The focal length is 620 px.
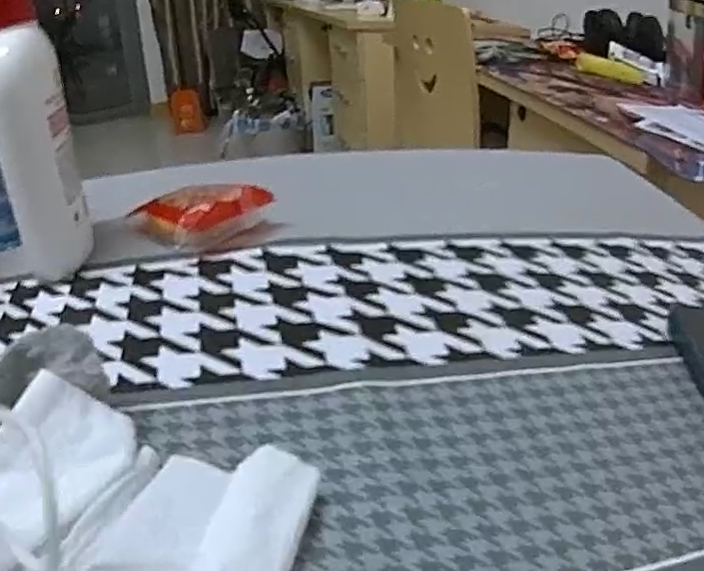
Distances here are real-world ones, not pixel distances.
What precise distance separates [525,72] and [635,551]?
2.977ft

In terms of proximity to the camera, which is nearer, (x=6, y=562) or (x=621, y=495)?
(x=6, y=562)

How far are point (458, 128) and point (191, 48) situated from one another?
2844mm

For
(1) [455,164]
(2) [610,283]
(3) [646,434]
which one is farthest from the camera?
(1) [455,164]

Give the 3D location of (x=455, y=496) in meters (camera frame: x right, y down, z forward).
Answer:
(0.037, 0.069, 0.197)

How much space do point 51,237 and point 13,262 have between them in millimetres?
62

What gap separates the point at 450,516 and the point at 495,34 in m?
1.850

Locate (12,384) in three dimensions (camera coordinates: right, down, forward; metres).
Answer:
(-0.113, 0.030, 0.180)

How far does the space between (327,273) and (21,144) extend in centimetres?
17.5

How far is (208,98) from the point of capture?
3.469 meters

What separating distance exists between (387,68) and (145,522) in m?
1.738

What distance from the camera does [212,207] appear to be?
34.2cm

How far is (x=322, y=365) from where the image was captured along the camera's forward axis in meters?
0.257

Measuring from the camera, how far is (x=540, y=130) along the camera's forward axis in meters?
0.850

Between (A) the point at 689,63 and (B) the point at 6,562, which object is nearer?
(B) the point at 6,562

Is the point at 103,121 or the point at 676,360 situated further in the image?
the point at 103,121

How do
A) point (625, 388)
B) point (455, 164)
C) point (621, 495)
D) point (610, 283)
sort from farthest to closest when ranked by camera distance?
point (455, 164), point (610, 283), point (625, 388), point (621, 495)

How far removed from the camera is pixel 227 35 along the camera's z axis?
10.205 feet

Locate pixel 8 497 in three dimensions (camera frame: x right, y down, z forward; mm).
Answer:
(-107, 65, 162)

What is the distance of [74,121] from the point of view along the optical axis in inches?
143.42

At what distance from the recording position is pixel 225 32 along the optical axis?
3.115 m

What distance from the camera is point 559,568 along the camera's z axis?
0.567ft

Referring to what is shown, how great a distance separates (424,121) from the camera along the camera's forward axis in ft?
3.945
